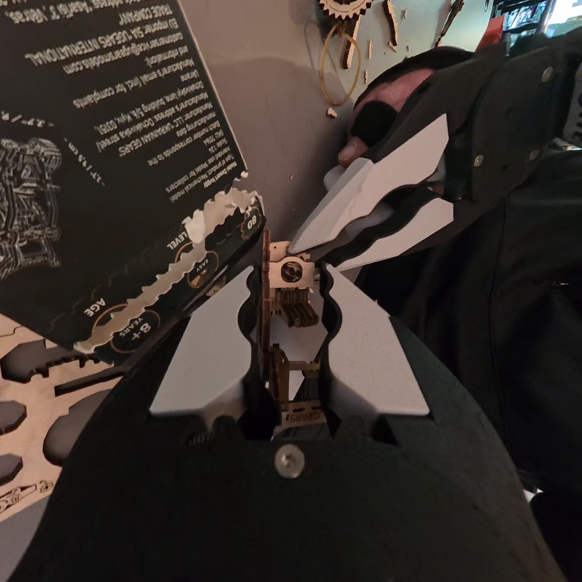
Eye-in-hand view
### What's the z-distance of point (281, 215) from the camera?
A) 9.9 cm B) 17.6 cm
B

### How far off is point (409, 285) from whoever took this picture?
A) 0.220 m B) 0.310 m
B

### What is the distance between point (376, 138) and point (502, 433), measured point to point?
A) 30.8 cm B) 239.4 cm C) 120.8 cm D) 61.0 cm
A

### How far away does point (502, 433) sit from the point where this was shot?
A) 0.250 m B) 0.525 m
A

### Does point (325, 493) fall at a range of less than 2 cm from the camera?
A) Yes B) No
B

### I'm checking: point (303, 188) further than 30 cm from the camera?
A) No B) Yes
A

